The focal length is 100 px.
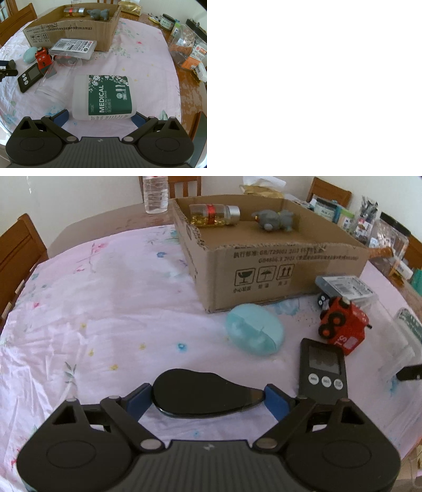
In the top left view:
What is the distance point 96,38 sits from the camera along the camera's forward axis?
17.5 centimetres

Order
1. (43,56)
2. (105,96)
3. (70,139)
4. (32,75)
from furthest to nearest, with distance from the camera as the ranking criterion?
1. (32,75)
2. (43,56)
3. (105,96)
4. (70,139)

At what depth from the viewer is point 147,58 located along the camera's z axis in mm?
211

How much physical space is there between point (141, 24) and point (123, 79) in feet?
1.13

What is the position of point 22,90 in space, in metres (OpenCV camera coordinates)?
(-0.166, 0.003, 0.156)

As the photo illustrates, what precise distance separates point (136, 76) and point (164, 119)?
0.335 feet

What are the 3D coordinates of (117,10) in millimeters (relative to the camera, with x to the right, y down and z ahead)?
(48, -222, 202)

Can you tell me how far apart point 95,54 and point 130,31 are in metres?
0.17

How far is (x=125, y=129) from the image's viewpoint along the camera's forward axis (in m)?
0.14

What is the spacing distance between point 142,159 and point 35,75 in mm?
221

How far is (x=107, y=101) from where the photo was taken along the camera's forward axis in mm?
115

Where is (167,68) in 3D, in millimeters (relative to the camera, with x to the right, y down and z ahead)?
(172, -52, 201)

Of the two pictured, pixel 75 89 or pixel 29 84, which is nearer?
pixel 75 89

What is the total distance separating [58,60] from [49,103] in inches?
3.36

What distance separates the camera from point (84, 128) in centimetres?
13.7

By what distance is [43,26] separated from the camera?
158mm

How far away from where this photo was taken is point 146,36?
26.5cm

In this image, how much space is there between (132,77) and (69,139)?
6.44 inches

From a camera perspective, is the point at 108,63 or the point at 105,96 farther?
the point at 108,63

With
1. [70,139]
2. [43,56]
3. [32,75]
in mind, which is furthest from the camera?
[32,75]

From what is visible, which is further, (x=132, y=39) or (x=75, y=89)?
(x=132, y=39)

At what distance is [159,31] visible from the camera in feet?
1.00

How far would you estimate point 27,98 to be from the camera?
0.509 feet
